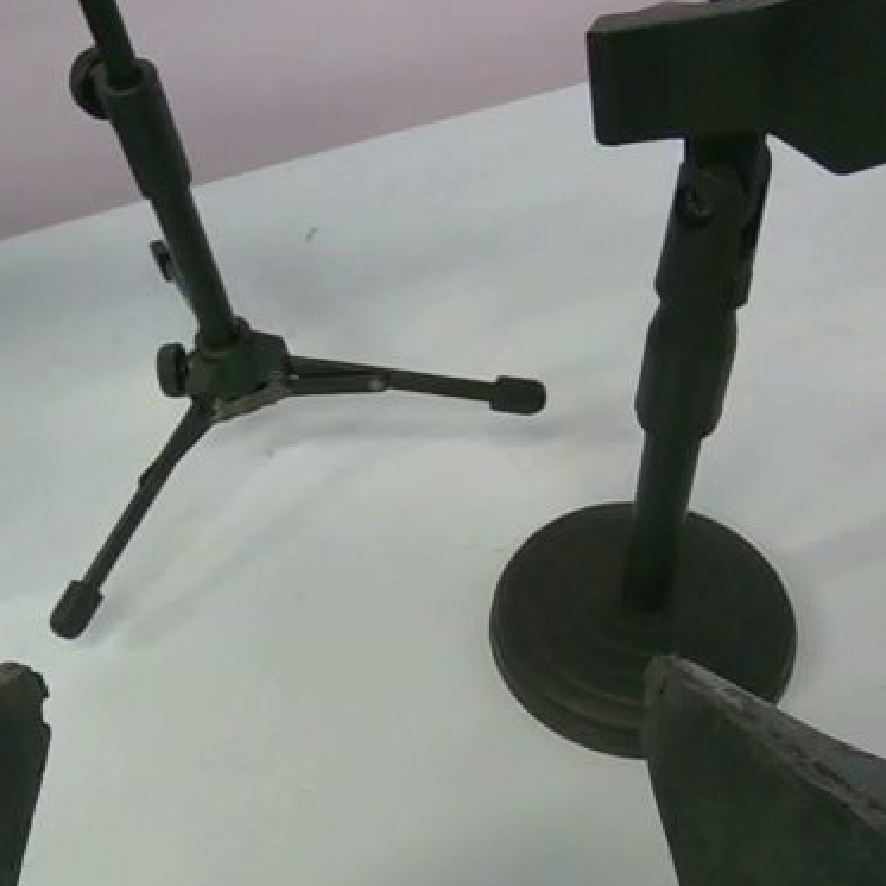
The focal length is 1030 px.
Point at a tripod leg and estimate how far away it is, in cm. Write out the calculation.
Position in the image: (81, 597)
Edges: (58, 635), (199, 410)
Apparent size = sqrt((199 - 58)**2 + (635 - 410)**2) = 266 px
True size ~ 10.5 cm
Distance = focal length * true size / apparent size = 1030 * 10.5 / 266 = 40.7 cm
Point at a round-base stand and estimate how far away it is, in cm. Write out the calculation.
Position in the image: (578, 644)
Edges: (504, 676), (770, 567)
Apparent size = sqrt((770 - 504)**2 + (676 - 567)**2) = 287 px
True size ~ 10.9 cm
Distance = focal length * true size / apparent size = 1030 * 10.9 / 287 = 39.1 cm
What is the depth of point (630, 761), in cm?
35.3
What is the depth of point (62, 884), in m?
0.347
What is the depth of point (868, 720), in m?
0.353
